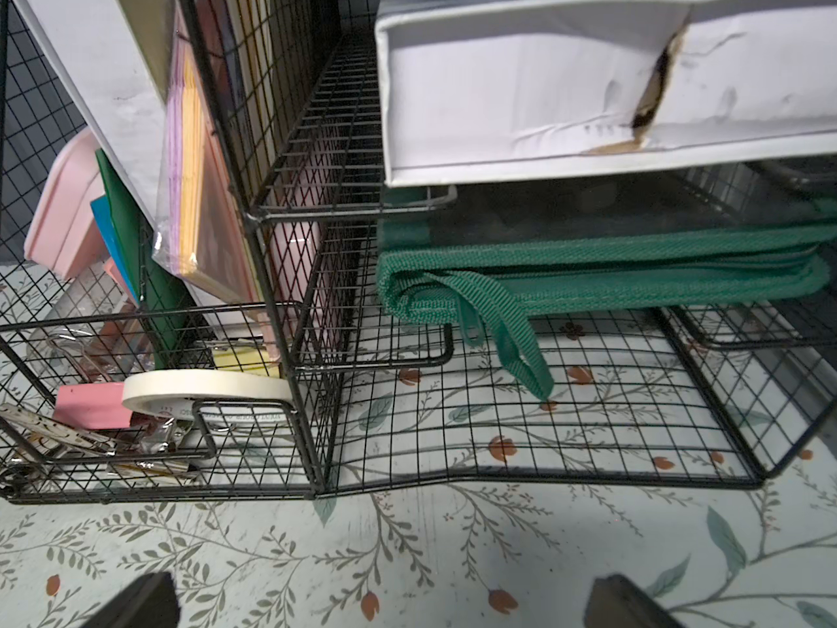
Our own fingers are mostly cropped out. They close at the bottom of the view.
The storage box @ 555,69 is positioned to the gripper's right.
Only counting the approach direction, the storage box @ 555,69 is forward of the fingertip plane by 8.1cm.
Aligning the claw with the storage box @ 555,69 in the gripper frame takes 4.7cm to the right and 9.8cm up.
